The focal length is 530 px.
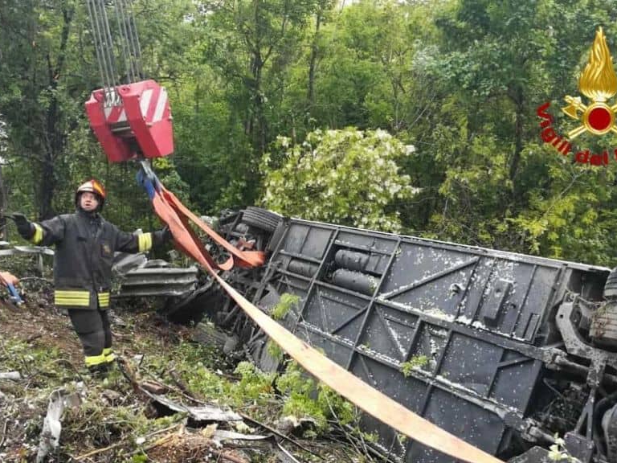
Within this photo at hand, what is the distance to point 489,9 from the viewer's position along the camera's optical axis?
8310 mm

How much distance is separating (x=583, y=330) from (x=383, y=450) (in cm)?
179

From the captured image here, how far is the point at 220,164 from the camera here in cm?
1138

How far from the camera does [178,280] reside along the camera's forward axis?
7094mm

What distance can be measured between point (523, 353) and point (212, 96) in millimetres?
9767

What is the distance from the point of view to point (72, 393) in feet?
9.79

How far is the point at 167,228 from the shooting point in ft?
15.7

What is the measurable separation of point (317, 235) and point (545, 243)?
16.3 feet

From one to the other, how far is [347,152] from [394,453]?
5245mm

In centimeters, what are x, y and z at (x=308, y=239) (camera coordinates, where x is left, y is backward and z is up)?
(1, -619, -9)

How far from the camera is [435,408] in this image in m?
4.17

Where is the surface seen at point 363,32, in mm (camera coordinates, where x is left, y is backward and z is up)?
(-1279, -12416, 4652)

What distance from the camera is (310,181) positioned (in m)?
8.63

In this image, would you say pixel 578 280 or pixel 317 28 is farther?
pixel 317 28

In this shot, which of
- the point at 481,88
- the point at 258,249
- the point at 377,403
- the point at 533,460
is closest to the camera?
the point at 377,403

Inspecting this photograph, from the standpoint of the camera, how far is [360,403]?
2508 mm

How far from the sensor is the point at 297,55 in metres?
11.8

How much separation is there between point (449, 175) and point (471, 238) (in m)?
1.20

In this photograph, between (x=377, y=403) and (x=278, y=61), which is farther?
(x=278, y=61)

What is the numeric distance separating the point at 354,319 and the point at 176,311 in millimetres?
3178

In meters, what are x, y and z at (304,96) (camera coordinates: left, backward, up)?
(0.11, -12.08, 3.08)

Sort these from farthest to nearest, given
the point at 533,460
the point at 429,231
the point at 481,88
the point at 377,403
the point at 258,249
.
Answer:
the point at 429,231 > the point at 481,88 > the point at 258,249 > the point at 533,460 > the point at 377,403
